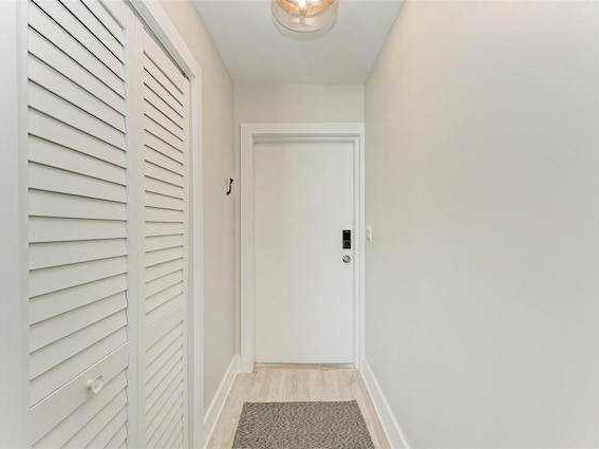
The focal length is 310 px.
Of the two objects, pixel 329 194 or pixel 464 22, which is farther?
pixel 329 194

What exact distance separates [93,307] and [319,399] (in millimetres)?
1671

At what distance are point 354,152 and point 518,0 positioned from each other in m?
1.70

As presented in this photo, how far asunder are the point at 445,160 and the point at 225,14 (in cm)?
131

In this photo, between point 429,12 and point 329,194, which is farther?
point 329,194

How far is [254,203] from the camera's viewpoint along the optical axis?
241 centimetres

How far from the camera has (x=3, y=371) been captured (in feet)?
1.79

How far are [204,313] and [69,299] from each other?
0.90m

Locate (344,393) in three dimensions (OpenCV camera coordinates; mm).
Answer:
(308, 1149, 2078)

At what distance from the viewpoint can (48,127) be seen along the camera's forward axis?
0.65m

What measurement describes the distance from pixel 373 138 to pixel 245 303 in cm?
152

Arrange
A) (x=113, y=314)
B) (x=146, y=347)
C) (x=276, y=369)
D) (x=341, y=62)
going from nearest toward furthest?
(x=113, y=314) < (x=146, y=347) < (x=341, y=62) < (x=276, y=369)

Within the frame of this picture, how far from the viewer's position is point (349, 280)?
243cm

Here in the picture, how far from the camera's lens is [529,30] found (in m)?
0.67

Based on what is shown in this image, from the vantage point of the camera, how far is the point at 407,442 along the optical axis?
1401mm

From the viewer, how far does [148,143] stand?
1067 millimetres

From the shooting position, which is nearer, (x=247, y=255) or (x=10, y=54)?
(x=10, y=54)

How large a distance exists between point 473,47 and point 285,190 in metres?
1.68

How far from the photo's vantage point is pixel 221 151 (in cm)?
195

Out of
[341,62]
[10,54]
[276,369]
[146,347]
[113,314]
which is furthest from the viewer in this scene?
[276,369]

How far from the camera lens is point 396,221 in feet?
5.28

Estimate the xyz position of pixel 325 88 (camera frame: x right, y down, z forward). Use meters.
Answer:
(0.20, -1.04, 2.34)

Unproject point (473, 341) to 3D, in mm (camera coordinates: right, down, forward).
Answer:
(513, 345, 902)
